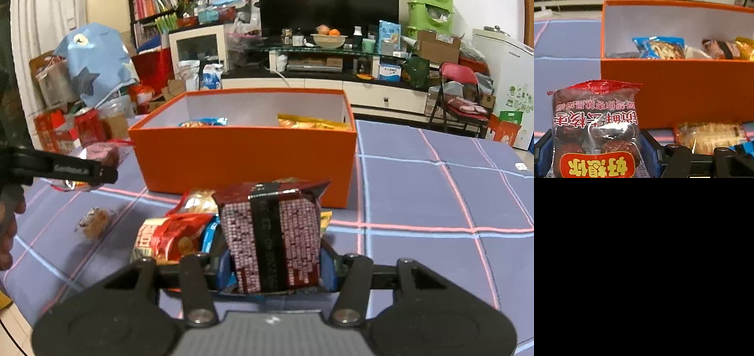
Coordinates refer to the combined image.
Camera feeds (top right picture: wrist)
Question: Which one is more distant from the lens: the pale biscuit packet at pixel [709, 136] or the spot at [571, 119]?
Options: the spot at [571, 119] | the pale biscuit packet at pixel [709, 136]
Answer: the pale biscuit packet at pixel [709, 136]

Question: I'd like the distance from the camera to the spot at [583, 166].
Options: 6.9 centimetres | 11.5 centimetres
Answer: 11.5 centimetres

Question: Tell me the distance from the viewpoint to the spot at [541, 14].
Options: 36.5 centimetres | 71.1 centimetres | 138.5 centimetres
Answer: 138.5 centimetres

